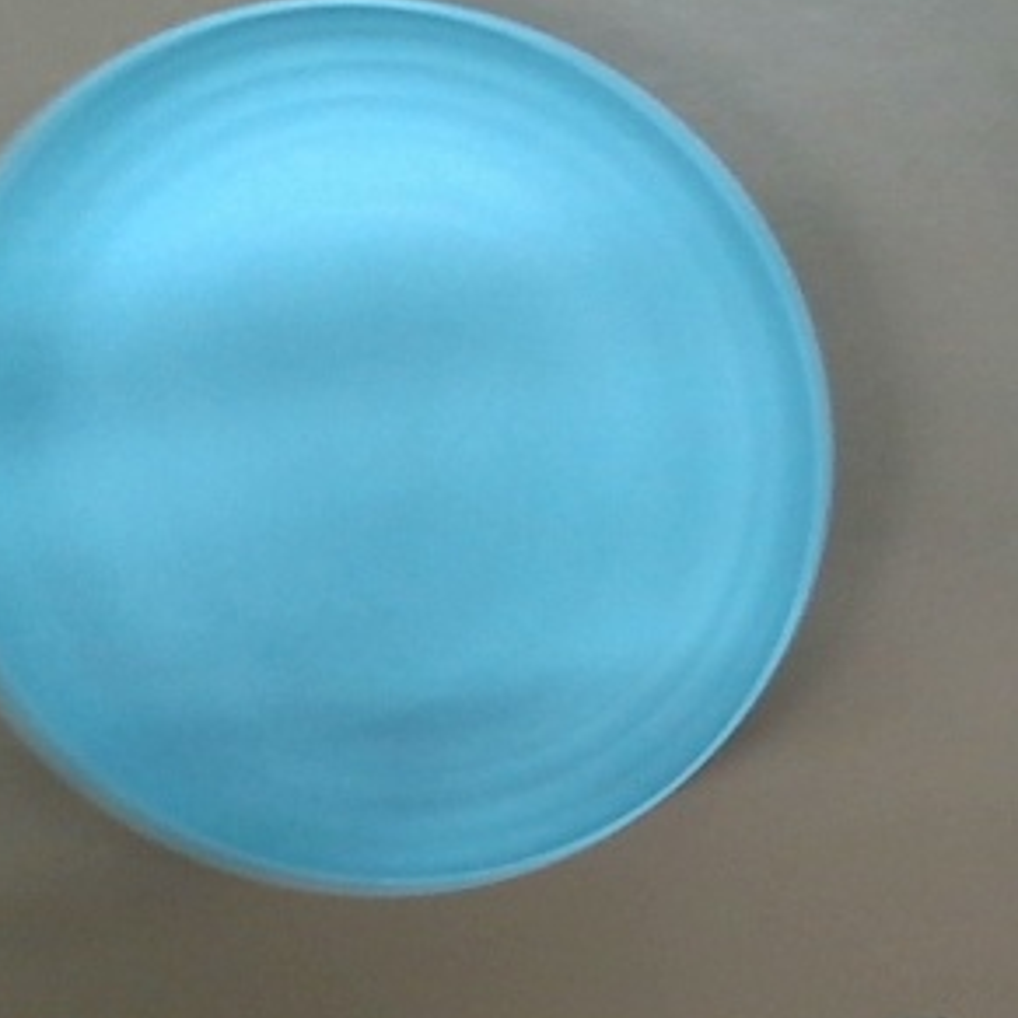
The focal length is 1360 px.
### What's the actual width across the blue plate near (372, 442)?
around 20.5cm

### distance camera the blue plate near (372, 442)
around 30.7cm

